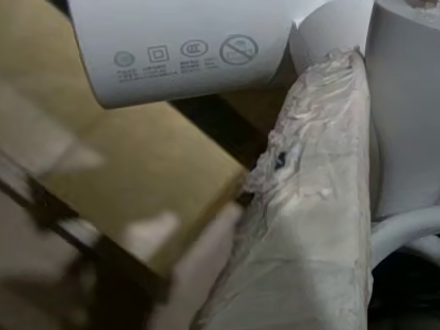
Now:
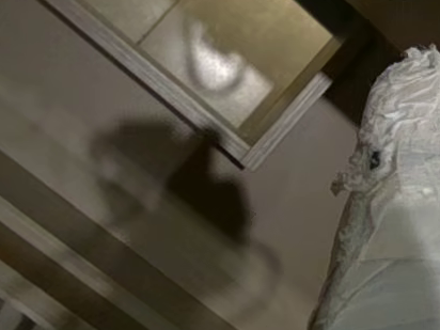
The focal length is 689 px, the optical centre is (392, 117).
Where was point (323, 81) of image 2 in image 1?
[233, 209]
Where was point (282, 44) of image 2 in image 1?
[189, 175]
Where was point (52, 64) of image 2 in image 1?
out of view
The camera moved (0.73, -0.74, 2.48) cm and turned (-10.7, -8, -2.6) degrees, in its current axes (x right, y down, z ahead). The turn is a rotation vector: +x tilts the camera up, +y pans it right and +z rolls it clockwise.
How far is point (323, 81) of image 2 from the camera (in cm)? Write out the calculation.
Match in image 1: (233, 209)
Lens distortion: small
Without the rotation = (233, 209) rotated by (10.7, 8, 2.6) degrees = (332, 74)
Shift in x = 332 - 323 = 9 px, too small to triangulate
Estimated depth: about 69.0 cm
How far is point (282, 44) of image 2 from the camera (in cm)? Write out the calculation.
Match in image 1: (189, 175)
Lens distortion: small
Without the rotation = (189, 175) rotated by (10.7, 8, 2.6) degrees = (290, 39)
Shift in x = 290 - 282 = 8 px, too small to triangulate
Estimated depth: about 72.1 cm
